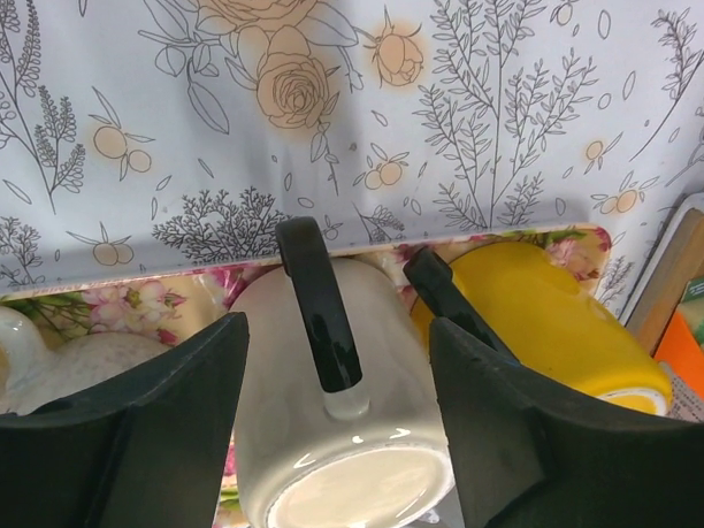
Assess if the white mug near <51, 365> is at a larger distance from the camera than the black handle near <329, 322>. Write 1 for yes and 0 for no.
1
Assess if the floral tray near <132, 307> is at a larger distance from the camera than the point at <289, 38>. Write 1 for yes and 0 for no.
1
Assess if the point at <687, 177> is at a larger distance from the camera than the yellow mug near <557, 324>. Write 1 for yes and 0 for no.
1
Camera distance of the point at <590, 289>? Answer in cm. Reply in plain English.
From where the picture was taken, the point at <590, 289> is about 24.1 cm away.
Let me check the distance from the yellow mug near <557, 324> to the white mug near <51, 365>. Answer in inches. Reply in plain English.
A string stretched from the yellow mug near <557, 324> to the white mug near <51, 365> would measure 7.8 in.
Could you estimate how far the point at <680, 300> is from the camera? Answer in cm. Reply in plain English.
In camera coordinates, the point at <680, 300> has a depth of 26.7 cm.
